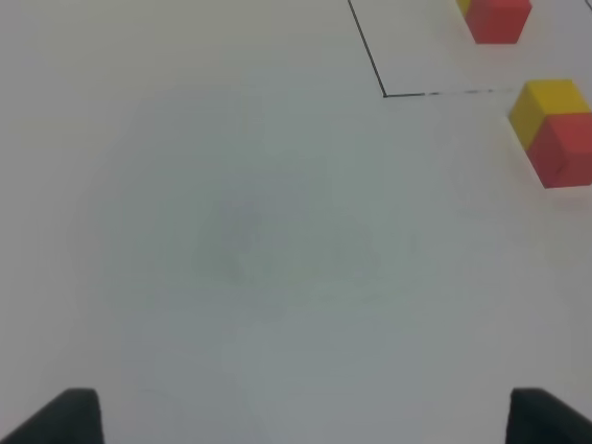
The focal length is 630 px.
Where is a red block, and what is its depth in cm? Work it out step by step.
Location: (572, 148)
Opposite edges: (568, 114), (573, 186)
Span in the image = √((573 − 568)² + (186 − 114)²) = 72 px
Physical span ≈ 5.4 cm
Distance = focal length × physical span ÷ span in the image = 630 × 5.4 ÷ 72 = 47.2 cm
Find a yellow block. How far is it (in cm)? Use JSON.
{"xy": [544, 98], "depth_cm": 49.0}
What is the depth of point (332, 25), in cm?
59.5
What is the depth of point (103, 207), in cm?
44.1
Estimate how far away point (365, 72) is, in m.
0.56
